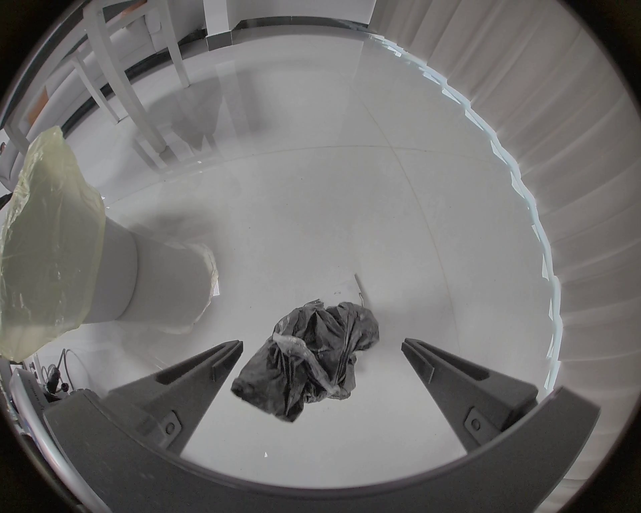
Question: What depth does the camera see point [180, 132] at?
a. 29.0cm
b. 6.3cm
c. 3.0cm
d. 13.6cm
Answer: a. 29.0cm

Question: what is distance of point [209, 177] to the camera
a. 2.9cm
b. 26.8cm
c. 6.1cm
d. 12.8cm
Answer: b. 26.8cm

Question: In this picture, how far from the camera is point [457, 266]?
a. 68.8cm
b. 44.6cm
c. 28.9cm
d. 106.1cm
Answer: c. 28.9cm

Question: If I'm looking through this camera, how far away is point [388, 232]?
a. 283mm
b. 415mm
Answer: a. 283mm

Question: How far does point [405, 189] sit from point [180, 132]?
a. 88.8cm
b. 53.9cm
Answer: b. 53.9cm

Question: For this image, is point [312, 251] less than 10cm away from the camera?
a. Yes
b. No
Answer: b. No

